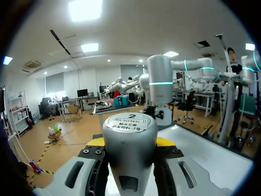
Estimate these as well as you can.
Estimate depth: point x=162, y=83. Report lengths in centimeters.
29
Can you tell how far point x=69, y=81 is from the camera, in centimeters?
384
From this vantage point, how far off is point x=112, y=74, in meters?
4.93
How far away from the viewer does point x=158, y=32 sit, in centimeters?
187
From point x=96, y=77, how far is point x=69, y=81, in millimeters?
1690
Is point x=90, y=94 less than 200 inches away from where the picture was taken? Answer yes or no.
yes
